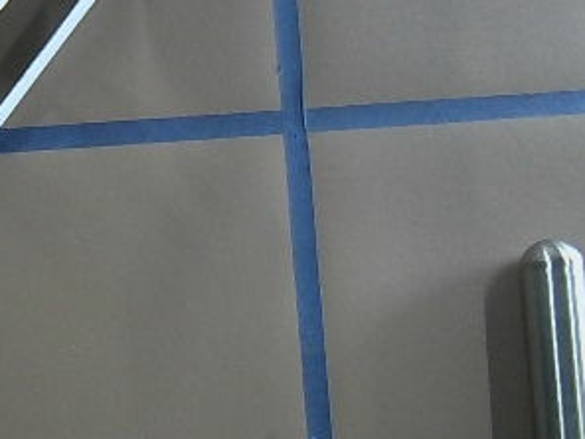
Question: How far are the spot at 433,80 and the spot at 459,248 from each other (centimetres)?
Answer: About 7.0 centimetres, straight-line.

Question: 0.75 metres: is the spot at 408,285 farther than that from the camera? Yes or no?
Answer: no

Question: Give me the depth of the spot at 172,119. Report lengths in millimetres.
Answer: Depth: 371 millimetres.

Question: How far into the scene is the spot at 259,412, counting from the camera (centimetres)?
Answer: Around 36.5 centimetres.

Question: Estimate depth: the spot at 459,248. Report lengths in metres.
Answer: Close to 0.384 metres.

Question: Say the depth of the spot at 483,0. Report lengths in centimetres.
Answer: Roughly 39.5 centimetres.

